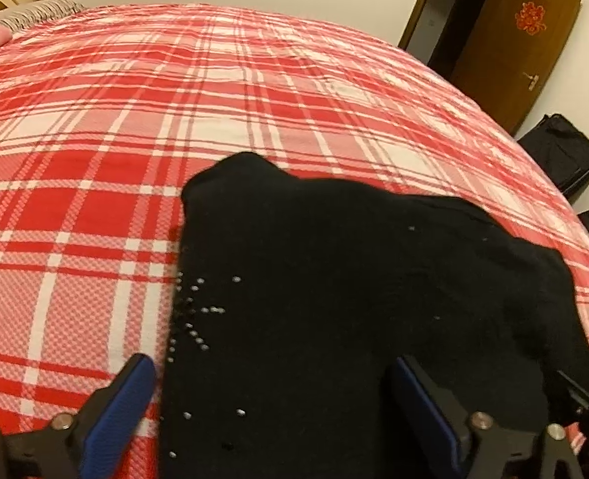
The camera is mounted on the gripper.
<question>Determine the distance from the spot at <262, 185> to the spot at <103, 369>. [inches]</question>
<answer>Approximately 4.1 inches.</answer>
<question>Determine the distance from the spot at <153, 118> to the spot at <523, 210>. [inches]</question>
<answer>Approximately 17.1 inches.</answer>
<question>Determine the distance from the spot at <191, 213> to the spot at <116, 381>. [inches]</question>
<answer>Approximately 2.9 inches.</answer>
